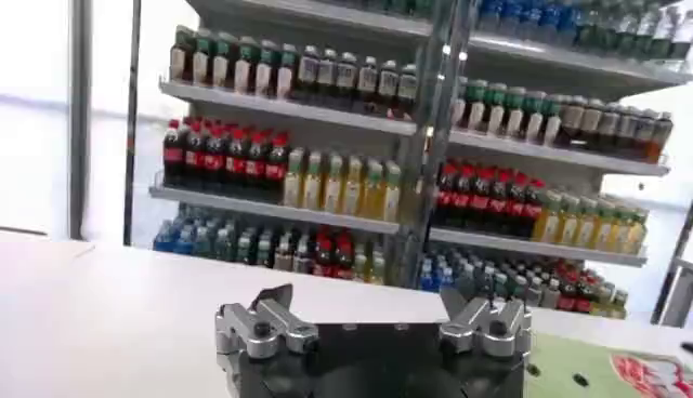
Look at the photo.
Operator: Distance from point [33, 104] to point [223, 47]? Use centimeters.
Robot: Best guess: 124.6 centimeters.
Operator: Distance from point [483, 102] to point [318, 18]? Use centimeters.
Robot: Best guess: 67.4 centimeters.
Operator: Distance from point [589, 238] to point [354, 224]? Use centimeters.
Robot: Best guess: 91.9 centimeters.
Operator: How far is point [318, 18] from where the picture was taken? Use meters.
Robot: Roughly 1.283 meters from the viewpoint.
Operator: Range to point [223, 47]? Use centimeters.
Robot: About 122.0 centimeters from the camera.
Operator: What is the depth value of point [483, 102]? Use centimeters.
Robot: The depth is 132.1 centimeters.
